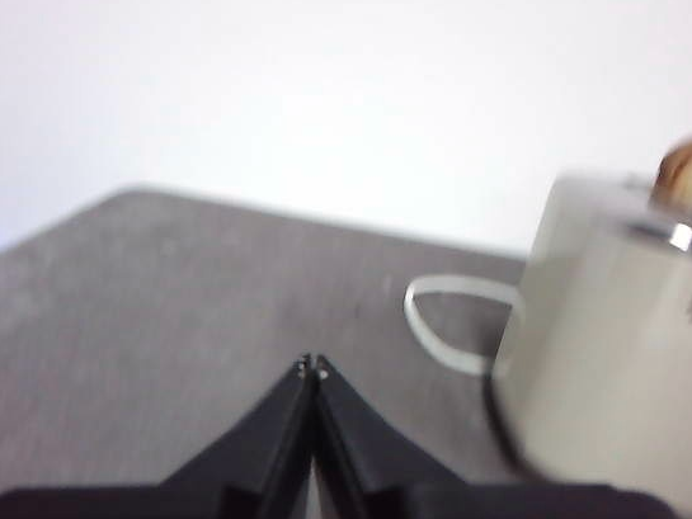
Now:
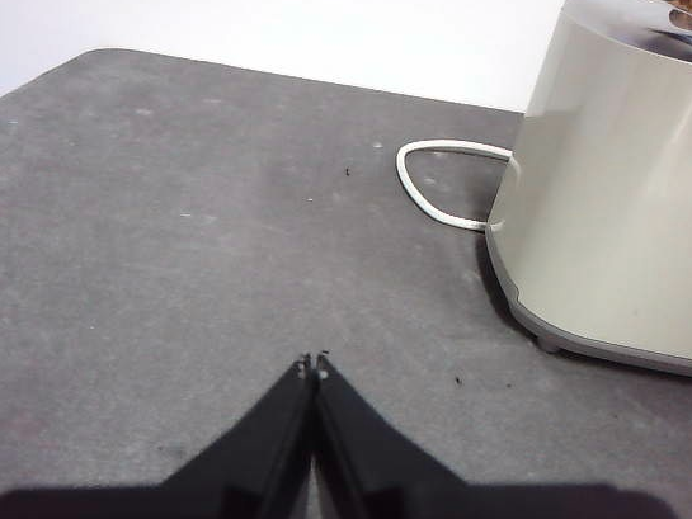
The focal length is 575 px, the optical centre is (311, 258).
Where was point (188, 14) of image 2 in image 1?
[215, 160]
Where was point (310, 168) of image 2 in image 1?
[323, 304]
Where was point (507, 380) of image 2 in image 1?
out of view
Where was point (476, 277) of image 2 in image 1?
[484, 421]
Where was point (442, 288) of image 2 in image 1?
[452, 431]
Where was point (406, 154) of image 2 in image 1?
[415, 296]
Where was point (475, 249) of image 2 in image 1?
[482, 391]
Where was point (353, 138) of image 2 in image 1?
[364, 276]
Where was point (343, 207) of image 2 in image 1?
[354, 344]
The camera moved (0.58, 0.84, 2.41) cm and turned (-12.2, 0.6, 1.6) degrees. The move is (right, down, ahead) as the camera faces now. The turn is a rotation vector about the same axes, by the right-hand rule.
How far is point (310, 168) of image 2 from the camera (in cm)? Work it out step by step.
Same point in image 1: (323, 304)
Lens distortion: small
With the camera's turn undone = (323, 304) rotated by (12.2, -0.6, -1.6) degrees = (317, 181)
Disparity in y = 181 - 168 = 13 px
Pixels from centre = 181 - 258 = -77 px
Depth = (focal length × move down - pixels from centre × move ahead) / disparity = (575 × 0.84 - (-77) × 2.41) / 13 = (483 - (-185.57)) / 13 = 668.57 / 13 = 51.4 cm
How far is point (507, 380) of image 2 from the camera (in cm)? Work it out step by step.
Same point in image 1: out of view, so can't triangulate
Depth ≈ 31.4 cm
